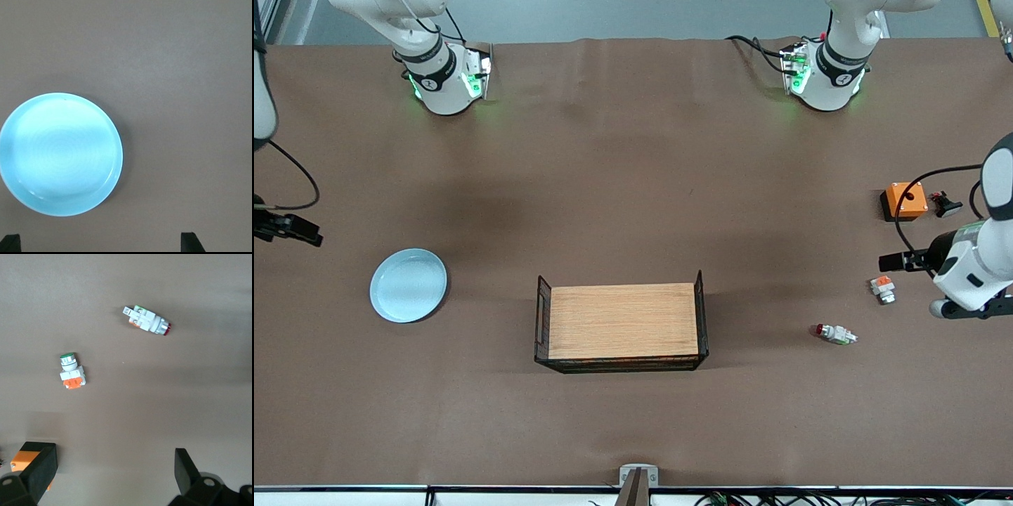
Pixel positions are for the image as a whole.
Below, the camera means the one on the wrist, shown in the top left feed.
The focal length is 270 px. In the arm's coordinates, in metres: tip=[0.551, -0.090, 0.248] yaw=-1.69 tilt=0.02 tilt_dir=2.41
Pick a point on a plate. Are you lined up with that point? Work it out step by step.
Plate: at (59, 155)
Spot straight below the gripper: (112, 155)
Error right in the picture ≈ -0.081 m
Error up in the picture ≈ 0.001 m
Picture right, in the arm's axes = (cos(yaw), sin(yaw)) = (cos(-1.69), sin(-1.69)) = (-0.119, -0.993)
Picture up, in the arm's axes = (-sin(yaw), cos(yaw)) = (0.993, -0.119)
Move = error right * picture right + error up * picture up = -0.081 * (-0.119, -0.993) + 0.001 * (0.993, -0.119) = (0.011, 0.080) m
Goal = tip + move = (0.551, -0.090) + (0.011, 0.080) = (0.562, -0.010) m
Length of the move = sqrt(0.011^2 + 0.080^2) = 0.081 m
Lined up (within 0.02 m)? 0.081 >= 0.02, so no
